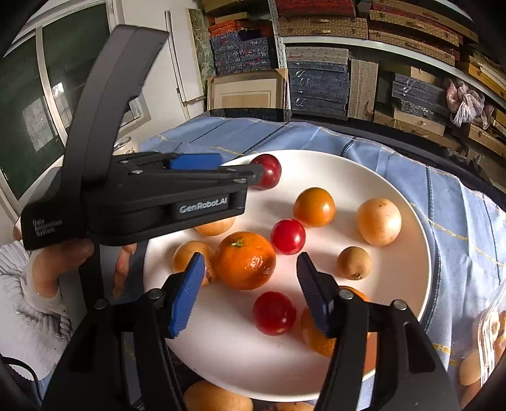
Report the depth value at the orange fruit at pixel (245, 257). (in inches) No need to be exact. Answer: Roughly 5 in from the viewpoint.
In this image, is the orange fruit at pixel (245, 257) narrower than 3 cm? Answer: no
